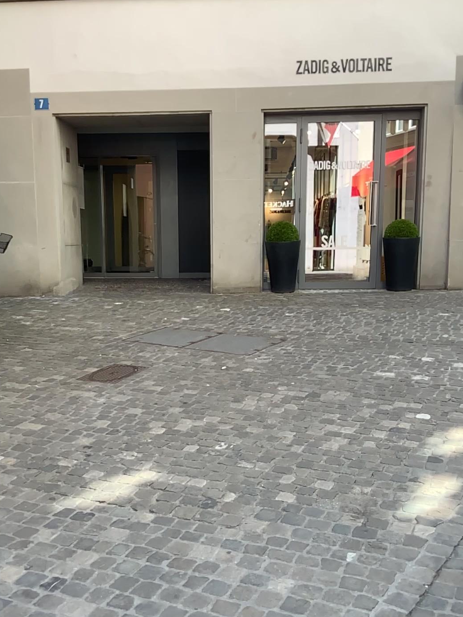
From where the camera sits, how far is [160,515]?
304 cm

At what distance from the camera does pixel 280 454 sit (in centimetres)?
372

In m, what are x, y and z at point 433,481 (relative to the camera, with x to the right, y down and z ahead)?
(0.95, 0.82, 3.34)

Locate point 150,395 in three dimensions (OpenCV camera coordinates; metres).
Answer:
(-0.56, 0.60, 4.85)

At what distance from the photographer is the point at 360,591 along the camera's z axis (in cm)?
243

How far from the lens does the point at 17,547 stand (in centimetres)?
276

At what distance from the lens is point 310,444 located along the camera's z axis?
3.87 meters

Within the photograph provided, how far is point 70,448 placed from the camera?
3885 mm

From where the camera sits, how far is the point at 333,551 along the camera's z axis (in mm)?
2699

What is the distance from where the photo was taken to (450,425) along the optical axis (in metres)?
4.14

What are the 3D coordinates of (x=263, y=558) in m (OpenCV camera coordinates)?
(0.12, 0.95, 2.67)

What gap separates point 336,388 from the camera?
4.86m
